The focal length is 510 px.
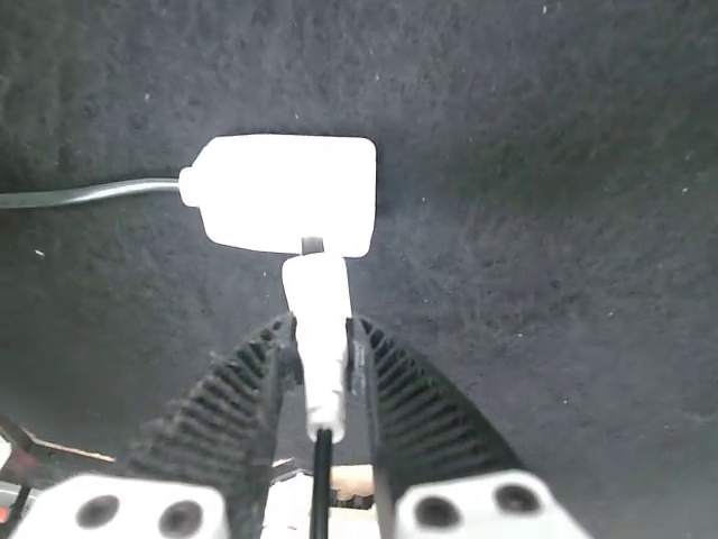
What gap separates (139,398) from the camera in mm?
230

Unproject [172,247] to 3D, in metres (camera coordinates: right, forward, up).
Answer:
(-0.062, 0.175, 0.005)

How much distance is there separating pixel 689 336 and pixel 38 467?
0.31m

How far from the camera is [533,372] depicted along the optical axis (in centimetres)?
20.3

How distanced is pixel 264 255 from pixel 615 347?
5.27 inches

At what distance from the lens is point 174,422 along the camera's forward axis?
9.1cm

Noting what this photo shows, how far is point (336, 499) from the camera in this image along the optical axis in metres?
0.28

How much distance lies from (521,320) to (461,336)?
0.073ft

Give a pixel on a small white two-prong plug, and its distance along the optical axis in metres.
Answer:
[316,290], 0.130 metres

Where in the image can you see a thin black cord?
(322, 477)

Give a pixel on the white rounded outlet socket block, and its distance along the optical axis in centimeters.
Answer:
(286, 194), 13.9 centimeters

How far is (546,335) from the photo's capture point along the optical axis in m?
0.19

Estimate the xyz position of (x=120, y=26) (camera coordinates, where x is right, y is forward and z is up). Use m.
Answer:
(-0.060, 0.132, 0.061)

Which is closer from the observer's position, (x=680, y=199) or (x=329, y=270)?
(x=329, y=270)

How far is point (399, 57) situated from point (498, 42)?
25 mm

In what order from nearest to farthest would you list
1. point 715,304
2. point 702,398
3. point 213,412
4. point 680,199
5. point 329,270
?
1. point 213,412
2. point 329,270
3. point 680,199
4. point 715,304
5. point 702,398

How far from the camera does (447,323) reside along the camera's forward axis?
190 mm

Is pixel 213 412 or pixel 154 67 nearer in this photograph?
pixel 213 412

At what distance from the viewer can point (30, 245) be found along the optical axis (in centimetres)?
17.9

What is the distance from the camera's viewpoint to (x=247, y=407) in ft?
0.32
